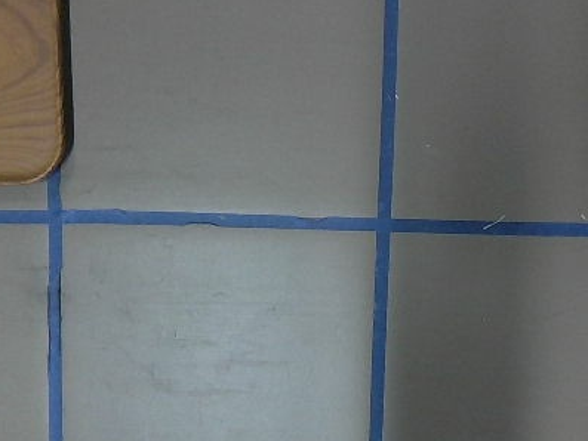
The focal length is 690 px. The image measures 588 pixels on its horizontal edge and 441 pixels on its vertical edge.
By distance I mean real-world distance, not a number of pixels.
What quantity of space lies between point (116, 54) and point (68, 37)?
0.036 metres

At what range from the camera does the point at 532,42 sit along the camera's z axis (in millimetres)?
480

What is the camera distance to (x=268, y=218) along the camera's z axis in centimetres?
50.3

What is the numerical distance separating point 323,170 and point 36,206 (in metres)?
0.212

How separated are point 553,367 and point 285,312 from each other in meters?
0.202

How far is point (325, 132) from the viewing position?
49.6 centimetres

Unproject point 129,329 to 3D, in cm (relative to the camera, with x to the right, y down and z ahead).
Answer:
(-12.1, 8.1, 51.6)

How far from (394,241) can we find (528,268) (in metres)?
0.099

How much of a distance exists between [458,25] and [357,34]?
0.234 feet

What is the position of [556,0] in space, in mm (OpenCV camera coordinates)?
(184, -155, 477)

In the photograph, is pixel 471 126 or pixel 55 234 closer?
pixel 471 126

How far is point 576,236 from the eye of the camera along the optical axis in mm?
482

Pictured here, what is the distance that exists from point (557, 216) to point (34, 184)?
1.249 ft

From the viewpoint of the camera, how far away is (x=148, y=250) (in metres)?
0.512

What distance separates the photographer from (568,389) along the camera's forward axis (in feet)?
1.598

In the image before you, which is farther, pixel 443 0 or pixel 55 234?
pixel 55 234

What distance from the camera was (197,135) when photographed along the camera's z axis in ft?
1.656

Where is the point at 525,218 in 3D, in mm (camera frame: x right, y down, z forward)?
(167, -2, 485)

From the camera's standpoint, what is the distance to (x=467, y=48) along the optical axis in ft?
1.588

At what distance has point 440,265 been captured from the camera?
49.2 cm
